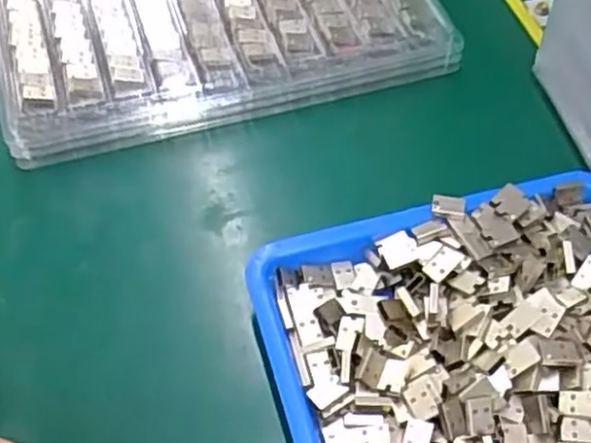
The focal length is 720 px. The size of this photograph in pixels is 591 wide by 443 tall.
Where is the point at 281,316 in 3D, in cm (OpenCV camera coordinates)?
(-0.7, 4.9, 37.0)

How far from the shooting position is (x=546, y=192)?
40.8 centimetres

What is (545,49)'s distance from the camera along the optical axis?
18.71 inches

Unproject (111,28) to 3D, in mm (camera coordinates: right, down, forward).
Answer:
(-121, -126, 494)

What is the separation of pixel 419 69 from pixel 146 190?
200mm

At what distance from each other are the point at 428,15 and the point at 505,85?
0.235 ft

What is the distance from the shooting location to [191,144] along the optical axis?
48.0 centimetres

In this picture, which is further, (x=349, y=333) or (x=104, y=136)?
(x=104, y=136)

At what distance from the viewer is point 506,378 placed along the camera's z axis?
33.8 cm

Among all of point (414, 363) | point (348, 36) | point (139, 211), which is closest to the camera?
point (414, 363)

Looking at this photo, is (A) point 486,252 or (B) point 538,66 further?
(B) point 538,66

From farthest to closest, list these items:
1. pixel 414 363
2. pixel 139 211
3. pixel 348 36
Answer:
pixel 348 36 → pixel 139 211 → pixel 414 363

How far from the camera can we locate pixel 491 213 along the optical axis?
392 millimetres

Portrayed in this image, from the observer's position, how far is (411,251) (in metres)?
0.386

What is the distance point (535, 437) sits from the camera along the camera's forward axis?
1.073 feet

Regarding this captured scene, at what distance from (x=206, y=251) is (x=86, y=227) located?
0.074 metres

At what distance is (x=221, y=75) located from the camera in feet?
1.569

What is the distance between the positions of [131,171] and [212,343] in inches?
5.47

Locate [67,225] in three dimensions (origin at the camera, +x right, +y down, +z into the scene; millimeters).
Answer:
(-136, 3, 435)

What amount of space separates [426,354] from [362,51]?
223 millimetres

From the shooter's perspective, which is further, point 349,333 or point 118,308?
point 118,308

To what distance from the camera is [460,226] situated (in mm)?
393

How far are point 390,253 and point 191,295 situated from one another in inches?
4.50
